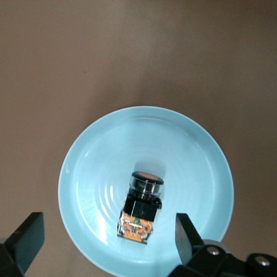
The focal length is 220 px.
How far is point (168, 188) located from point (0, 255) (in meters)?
0.18

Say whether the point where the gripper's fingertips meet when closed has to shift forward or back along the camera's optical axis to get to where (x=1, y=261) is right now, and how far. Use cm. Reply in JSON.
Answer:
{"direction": "back", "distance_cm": 7.2}

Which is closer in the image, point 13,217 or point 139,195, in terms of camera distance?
point 139,195

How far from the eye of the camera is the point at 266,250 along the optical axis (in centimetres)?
25.4

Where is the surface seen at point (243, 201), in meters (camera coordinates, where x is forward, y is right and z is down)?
(0.256, 0.117, 0.071)

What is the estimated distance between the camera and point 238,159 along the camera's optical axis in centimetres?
25.8

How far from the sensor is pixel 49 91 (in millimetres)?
259

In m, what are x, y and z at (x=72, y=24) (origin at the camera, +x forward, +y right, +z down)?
(0.262, -0.078, -0.136)

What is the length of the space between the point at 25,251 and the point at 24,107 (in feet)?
0.62

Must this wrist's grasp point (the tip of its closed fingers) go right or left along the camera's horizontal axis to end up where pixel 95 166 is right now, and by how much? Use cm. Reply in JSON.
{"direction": "left", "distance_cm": 2.7}

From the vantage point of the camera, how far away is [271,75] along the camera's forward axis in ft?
0.85

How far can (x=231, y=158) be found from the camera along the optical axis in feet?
0.84

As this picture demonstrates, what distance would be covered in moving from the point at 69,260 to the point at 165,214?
0.412 feet

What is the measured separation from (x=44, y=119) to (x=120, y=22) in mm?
146

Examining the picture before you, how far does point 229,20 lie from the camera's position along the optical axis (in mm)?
262

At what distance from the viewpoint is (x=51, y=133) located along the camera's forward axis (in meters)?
0.26

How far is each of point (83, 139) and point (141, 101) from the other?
79mm

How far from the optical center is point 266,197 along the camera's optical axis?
0.840 feet

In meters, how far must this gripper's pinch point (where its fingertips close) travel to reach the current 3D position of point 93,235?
0.10

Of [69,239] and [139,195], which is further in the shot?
[69,239]

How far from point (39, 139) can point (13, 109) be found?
0.159 ft

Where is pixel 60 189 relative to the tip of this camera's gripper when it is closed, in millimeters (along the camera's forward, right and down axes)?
(74, -64, -9)

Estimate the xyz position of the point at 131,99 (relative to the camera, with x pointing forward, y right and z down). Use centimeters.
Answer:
(25.9, -0.9, -4.5)

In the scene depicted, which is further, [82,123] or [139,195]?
[82,123]

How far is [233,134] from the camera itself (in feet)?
0.85
